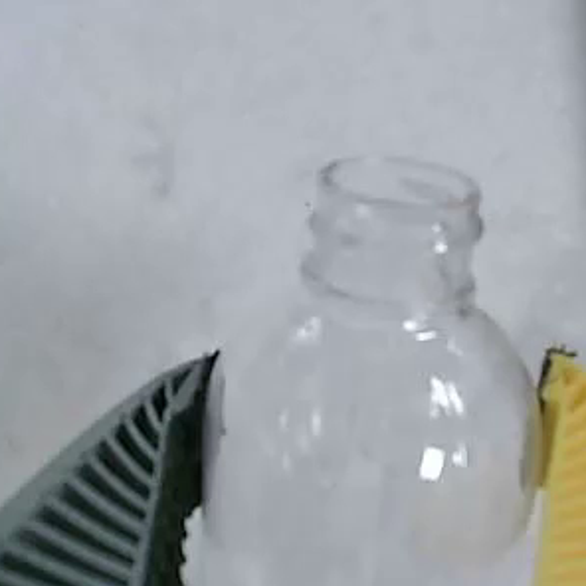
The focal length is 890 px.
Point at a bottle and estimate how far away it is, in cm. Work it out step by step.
Pixel: (375, 432)
Endpoints: (206, 434), (536, 451)
Size in the image = √((536 - 206)² + (451 - 434)²) = 330 px
Physical size ≈ 4.4 cm
Distance = focal length · physical size / size in the image = 890 · 4.4 / 330 = 11.9 cm
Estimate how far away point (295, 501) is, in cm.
11.3
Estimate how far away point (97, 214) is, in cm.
23.8
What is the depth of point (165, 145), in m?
0.25
